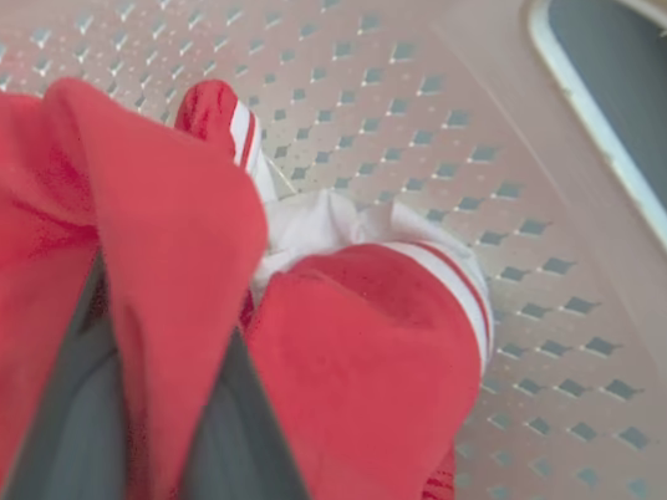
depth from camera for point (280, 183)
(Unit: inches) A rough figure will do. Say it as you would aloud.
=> nine inches
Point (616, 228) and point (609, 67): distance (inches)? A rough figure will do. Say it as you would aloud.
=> ten inches
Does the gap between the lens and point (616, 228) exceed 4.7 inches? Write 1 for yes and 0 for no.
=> 1
